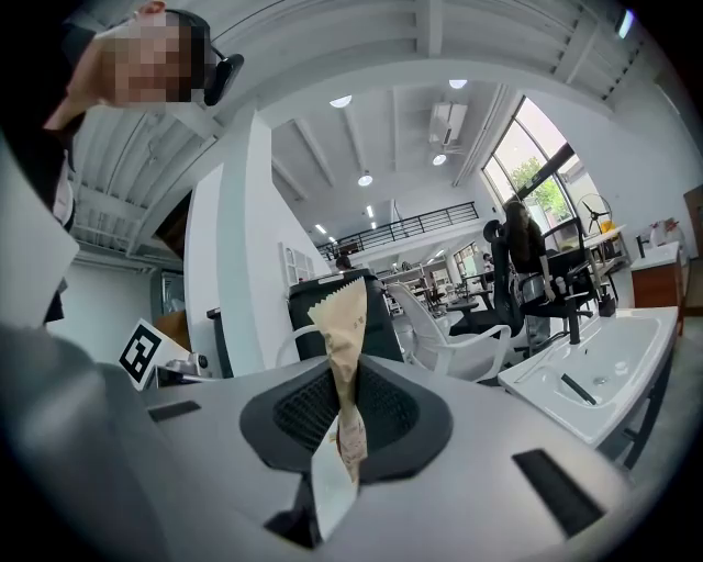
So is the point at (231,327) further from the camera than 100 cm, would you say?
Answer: no
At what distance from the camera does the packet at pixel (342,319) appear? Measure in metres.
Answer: Somewhere near 0.102 m.
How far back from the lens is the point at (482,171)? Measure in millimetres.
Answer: Roughly 3963 mm.
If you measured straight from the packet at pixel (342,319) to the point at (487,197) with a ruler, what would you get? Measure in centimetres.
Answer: About 647.1 cm.
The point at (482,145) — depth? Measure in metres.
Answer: Looks like 3.215 m.
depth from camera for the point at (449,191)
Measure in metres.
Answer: It's 5.324 m away.
